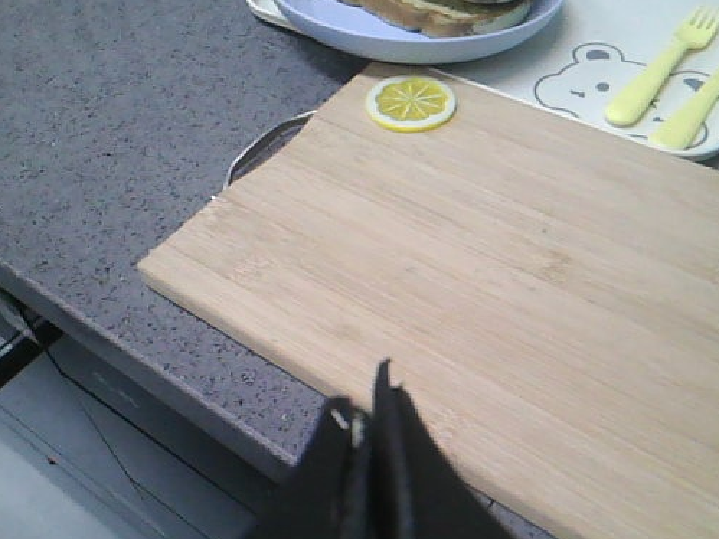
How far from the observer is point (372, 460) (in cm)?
9.5

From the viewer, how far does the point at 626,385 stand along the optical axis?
322 mm

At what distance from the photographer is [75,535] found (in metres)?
1.106

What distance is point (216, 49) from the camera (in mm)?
540

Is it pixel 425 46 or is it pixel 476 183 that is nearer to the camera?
pixel 476 183

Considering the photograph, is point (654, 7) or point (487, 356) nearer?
point (487, 356)

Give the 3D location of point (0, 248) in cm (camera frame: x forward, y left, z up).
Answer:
(41.2, 20.7, 1.2)

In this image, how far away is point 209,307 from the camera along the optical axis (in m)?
0.360

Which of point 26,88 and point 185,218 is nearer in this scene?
point 185,218

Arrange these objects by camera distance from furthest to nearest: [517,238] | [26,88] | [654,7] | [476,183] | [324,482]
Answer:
[654,7] → [26,88] → [476,183] → [517,238] → [324,482]

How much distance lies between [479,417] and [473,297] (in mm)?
66

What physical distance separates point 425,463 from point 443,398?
0.772 feet

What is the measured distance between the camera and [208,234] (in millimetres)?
391

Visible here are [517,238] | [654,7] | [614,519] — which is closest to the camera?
[614,519]

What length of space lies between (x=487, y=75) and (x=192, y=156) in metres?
0.214

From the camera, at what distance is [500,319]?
13.69 inches

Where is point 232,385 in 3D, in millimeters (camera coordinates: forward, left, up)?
(347, 62, -56)

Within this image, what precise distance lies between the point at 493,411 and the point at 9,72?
0.438m

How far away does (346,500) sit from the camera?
3.25 inches

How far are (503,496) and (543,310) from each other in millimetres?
95

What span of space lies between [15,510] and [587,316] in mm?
1081

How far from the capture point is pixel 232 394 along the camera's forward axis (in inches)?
13.53

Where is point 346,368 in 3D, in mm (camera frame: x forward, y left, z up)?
(333, 6, -46)
